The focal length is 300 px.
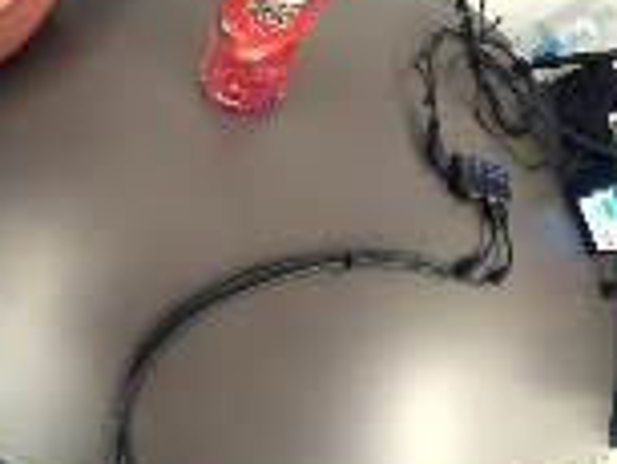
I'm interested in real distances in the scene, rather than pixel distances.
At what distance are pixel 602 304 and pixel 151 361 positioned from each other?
63.6 centimetres

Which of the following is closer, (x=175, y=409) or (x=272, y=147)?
(x=175, y=409)

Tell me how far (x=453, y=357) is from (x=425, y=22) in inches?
16.53

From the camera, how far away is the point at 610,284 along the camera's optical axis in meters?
0.37

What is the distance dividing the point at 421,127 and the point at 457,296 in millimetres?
176

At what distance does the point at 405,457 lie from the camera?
0.659ft

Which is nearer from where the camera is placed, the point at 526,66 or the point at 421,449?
the point at 421,449

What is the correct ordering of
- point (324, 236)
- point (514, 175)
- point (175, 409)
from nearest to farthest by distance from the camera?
point (175, 409) → point (324, 236) → point (514, 175)

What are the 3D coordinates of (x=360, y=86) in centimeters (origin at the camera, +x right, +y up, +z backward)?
(4.7, 14.2, -28.2)

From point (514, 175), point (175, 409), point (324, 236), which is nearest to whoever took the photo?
point (175, 409)

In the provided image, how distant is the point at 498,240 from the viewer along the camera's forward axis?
29.4cm

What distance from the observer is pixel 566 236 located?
355 mm

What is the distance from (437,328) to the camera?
0.24 meters

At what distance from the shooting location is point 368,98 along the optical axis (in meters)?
0.28

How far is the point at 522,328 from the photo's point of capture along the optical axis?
27.8cm

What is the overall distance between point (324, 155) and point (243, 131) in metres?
0.07

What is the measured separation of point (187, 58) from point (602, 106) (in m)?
0.63

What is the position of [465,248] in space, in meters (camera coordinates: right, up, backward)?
(0.154, -0.013, -0.274)

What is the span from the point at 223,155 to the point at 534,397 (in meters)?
0.41

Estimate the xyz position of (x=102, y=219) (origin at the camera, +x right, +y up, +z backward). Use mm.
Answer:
(-135, 12, -183)

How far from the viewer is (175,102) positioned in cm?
22.0

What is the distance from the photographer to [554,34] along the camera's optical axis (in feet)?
1.23

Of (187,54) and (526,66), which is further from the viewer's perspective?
(526,66)
